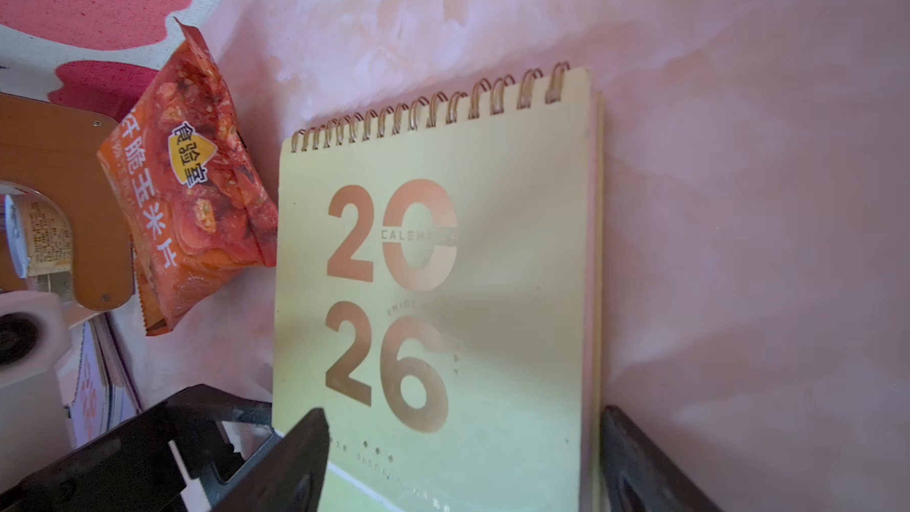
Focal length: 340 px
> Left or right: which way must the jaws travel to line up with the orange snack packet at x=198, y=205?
The answer is left.
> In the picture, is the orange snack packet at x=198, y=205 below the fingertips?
No.
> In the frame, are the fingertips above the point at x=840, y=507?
Yes.
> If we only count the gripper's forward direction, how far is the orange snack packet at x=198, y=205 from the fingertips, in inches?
I'd say 3.7 inches.
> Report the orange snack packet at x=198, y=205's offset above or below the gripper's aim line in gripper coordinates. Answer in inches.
It's 1.0 inches up in the gripper's frame.
